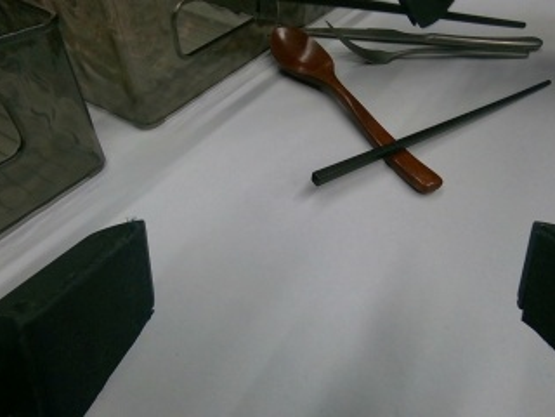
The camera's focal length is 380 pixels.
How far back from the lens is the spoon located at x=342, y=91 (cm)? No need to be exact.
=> Roughly 24 cm from the viewpoint.
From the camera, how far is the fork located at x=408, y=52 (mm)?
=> I'd estimate 308 mm.
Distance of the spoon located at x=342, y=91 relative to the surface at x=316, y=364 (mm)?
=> Around 173 mm.
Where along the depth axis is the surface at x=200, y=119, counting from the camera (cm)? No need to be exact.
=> Roughly 24 cm from the viewpoint.
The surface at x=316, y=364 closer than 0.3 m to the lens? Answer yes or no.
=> Yes
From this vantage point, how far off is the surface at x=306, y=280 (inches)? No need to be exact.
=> That's 6 in.
